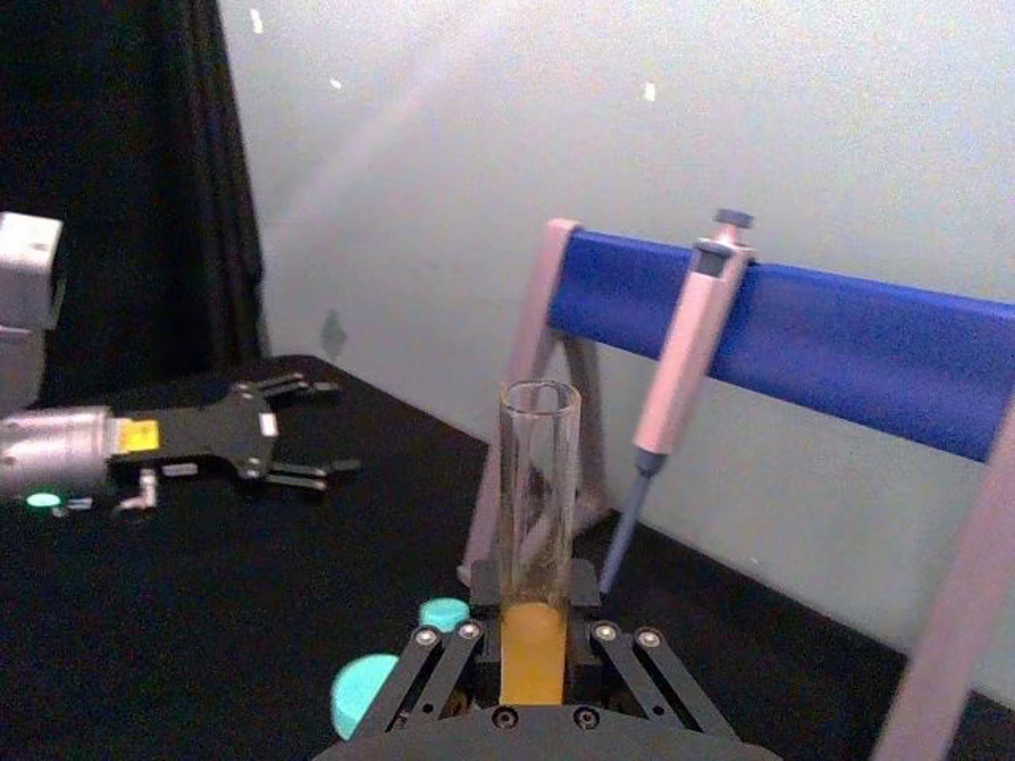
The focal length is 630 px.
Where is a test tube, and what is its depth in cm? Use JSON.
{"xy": [544, 420], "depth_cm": 11.9}
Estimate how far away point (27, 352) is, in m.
0.315
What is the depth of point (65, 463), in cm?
36.4
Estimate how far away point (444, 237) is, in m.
0.679
